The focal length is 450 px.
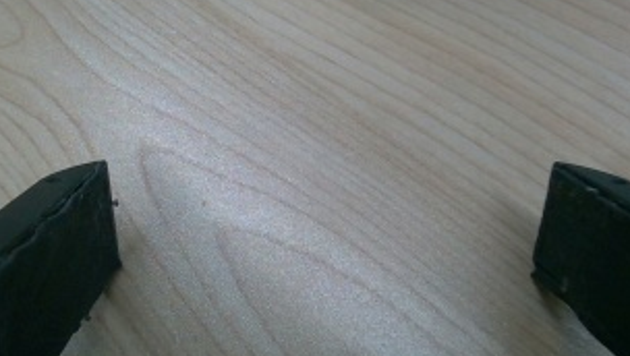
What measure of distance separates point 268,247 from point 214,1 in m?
0.075

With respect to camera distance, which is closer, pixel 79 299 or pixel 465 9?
pixel 79 299

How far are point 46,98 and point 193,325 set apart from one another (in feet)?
0.229

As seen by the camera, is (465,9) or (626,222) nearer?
(626,222)

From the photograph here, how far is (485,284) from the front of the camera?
9.7 cm

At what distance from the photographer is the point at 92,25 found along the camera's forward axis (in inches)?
4.73

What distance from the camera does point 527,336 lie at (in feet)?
0.306

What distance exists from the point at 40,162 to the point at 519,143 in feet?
0.376

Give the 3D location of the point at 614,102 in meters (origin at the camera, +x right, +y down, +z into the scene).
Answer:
(0.076, -0.019, 0.118)

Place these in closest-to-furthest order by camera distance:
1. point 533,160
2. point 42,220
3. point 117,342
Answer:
point 42,220
point 117,342
point 533,160

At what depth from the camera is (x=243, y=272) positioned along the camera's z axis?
0.312 feet

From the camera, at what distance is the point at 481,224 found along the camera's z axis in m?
0.102

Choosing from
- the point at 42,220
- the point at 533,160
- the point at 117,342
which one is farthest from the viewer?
the point at 533,160

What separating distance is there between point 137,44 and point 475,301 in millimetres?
104

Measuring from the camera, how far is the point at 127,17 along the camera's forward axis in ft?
0.400

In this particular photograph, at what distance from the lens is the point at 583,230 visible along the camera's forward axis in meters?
0.076

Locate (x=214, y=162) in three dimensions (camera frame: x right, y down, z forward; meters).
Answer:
(-0.024, -0.004, 0.105)

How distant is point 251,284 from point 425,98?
0.063m

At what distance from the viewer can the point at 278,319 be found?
9.2 cm

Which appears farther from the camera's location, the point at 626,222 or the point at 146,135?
the point at 146,135

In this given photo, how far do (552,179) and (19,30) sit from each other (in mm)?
136

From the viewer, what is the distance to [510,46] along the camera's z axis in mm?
124

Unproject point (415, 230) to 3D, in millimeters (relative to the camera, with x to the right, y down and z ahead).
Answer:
(22, 11, 101)
